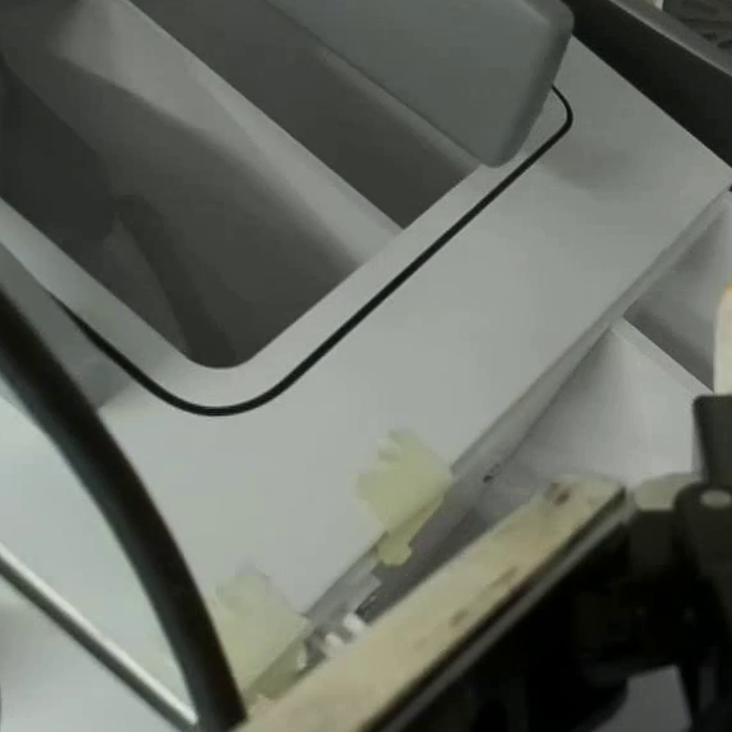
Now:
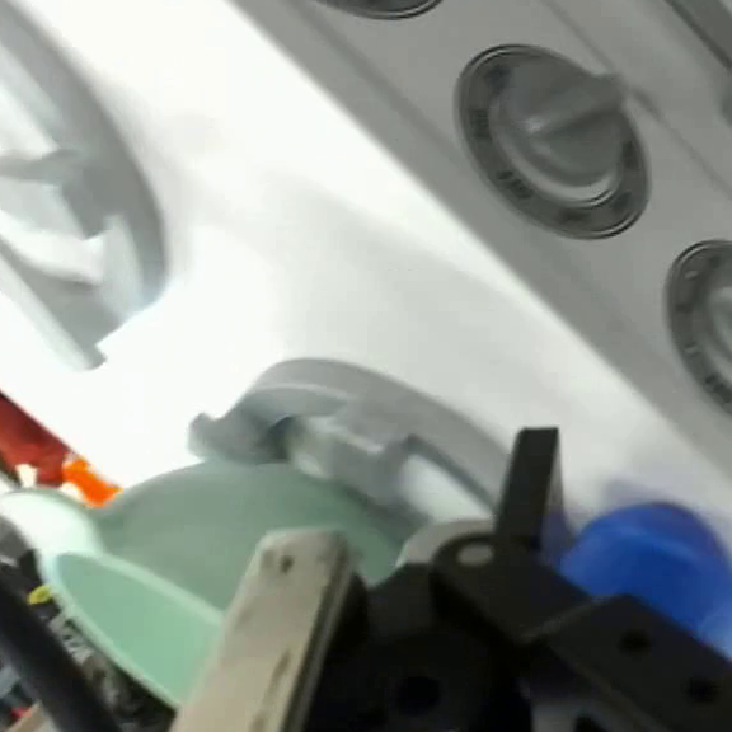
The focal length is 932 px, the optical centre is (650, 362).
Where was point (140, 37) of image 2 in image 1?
out of view
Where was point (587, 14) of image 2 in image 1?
out of view
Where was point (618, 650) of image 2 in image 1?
on the gripper
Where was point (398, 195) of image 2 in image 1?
out of view
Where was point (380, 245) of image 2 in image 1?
out of view
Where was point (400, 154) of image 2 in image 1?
out of view
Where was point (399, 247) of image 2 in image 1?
out of view
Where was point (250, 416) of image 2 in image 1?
out of view
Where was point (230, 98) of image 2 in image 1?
out of view
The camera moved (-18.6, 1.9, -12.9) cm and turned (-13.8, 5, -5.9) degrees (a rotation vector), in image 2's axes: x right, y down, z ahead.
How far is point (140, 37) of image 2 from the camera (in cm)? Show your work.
Match in image 1: out of view, so can't triangulate
Depth by eye: about 21.4 cm
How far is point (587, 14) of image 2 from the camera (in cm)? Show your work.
Match in image 1: out of view, so can't triangulate
Depth by eye: about 27.3 cm
